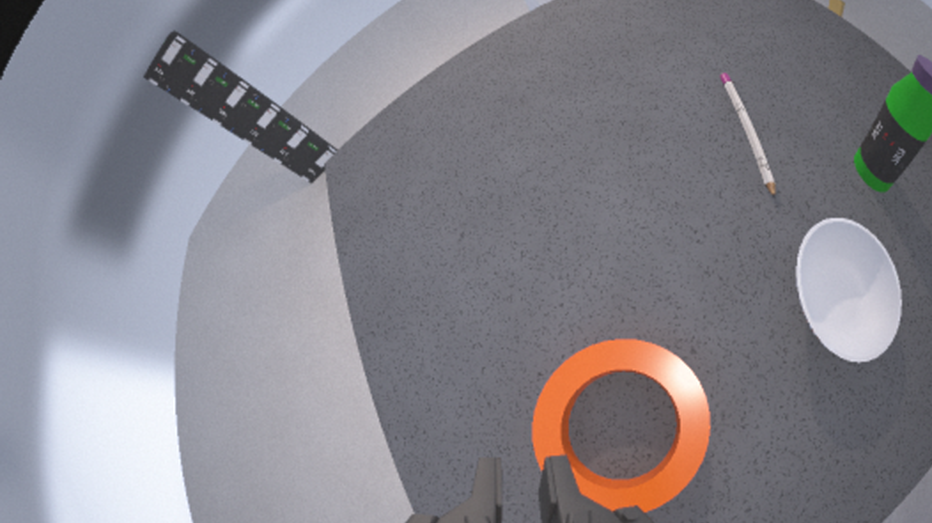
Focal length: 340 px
Which of the pencil and the bowl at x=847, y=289 is closer to the fingertips? the bowl
Is the spot at x=520, y=71 beyond where the jaws end up after a 200 millimetres advance along their pointing direction? Write 1 for yes and 0 for no. 1
Compute the x-y correction (gripper frame, no approach) needed to point the gripper at the spot at x=520, y=71. Report lengths in mm. A rough figure will do. right 23 millimetres and up 189 millimetres
How much does the wrist need to advance for the fingertips to be even with the spot at x=452, y=327 in mm? A rough figure will do. 176 millimetres
